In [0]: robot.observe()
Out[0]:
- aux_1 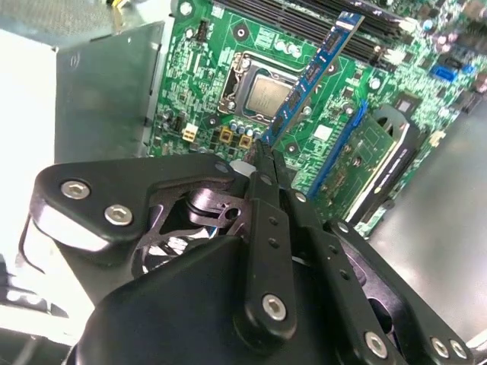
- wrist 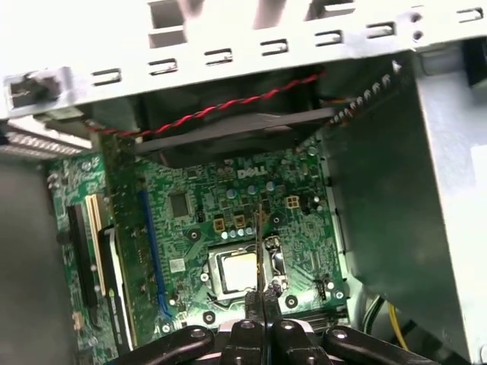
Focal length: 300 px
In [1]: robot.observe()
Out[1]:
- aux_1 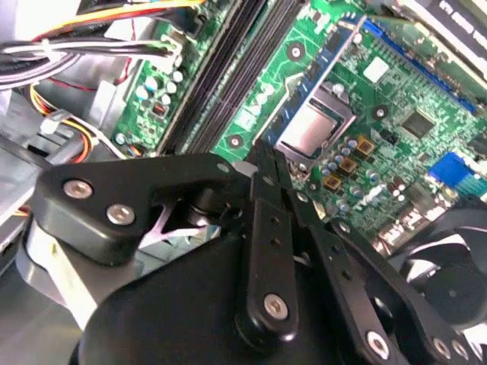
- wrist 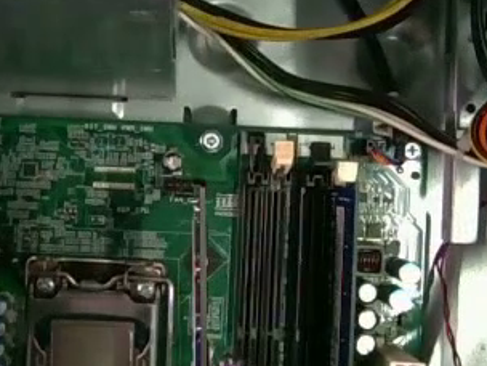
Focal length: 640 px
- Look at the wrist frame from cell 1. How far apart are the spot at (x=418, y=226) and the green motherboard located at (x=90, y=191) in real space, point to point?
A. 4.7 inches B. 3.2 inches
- A
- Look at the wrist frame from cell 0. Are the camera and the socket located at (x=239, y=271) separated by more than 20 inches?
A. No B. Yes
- A
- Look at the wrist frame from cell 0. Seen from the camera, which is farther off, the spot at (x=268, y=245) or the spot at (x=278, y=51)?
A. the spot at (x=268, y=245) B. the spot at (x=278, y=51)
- A
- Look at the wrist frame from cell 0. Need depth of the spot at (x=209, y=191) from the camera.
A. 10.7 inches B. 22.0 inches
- A
